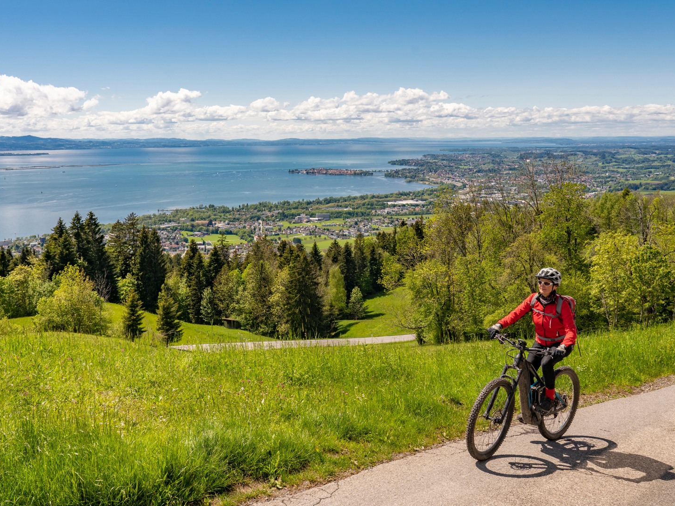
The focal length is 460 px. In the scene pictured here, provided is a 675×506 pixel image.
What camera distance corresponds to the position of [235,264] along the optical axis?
77715 millimetres

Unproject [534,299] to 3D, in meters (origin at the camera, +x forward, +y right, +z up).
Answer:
(6.06, 2.56, -0.60)

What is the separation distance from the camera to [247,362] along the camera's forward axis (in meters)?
7.93

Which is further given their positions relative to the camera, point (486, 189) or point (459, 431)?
point (486, 189)

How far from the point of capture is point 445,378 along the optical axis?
7851mm

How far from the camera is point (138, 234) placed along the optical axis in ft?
231

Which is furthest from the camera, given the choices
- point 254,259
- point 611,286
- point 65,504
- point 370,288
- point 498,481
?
point 370,288

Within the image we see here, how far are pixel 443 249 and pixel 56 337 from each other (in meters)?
34.2

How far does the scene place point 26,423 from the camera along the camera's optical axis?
4621 mm

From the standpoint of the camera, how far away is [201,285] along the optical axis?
67592 mm

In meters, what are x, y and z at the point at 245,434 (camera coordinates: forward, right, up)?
(5.08, -1.02, -2.00)

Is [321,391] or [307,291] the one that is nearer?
[321,391]

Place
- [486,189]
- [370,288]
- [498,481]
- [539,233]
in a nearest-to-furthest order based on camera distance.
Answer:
[498,481]
[539,233]
[486,189]
[370,288]

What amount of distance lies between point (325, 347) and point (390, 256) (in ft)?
183

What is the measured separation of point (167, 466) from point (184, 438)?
519 millimetres

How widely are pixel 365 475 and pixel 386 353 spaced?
4.11 meters

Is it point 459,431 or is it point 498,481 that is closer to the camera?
point 498,481

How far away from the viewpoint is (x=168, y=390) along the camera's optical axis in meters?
6.74

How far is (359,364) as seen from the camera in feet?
26.6

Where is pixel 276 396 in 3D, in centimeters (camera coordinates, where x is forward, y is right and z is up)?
(656, -88, -205)

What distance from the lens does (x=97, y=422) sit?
5.05 m

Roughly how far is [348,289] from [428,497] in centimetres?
7258

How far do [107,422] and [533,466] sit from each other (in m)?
4.98
